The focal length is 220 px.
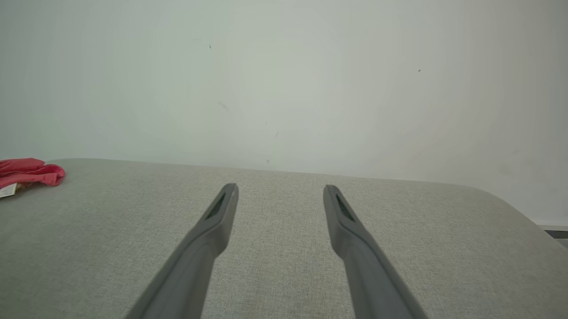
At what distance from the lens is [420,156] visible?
0.65 meters

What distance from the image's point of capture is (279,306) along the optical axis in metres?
0.19

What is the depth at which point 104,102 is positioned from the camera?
690 mm

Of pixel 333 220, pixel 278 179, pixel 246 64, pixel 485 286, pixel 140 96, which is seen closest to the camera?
pixel 333 220

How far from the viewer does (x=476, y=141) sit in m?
0.60

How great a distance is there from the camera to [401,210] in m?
0.33

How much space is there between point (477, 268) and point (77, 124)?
1106 mm

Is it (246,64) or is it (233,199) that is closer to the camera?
(233,199)

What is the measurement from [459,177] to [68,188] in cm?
96.3

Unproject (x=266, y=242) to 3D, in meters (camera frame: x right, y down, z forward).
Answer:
(-0.021, 0.079, 0.257)

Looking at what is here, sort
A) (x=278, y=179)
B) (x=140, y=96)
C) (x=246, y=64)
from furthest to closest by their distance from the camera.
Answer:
(x=140, y=96)
(x=246, y=64)
(x=278, y=179)

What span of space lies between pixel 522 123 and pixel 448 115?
20.5cm

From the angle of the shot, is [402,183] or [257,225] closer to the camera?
[257,225]

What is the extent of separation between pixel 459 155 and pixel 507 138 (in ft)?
0.43

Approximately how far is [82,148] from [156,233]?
0.81 m

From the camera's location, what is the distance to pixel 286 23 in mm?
536

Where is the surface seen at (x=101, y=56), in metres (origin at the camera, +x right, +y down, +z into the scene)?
(-0.544, -0.360, 0.626)

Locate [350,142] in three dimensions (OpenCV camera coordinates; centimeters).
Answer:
(20.1, -10.2, 65.4)

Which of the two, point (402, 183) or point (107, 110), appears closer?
point (402, 183)

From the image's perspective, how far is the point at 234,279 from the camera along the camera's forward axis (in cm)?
21.5

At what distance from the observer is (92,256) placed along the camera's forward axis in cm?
23.3

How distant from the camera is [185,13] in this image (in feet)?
1.81

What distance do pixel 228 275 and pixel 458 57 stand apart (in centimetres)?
69.9
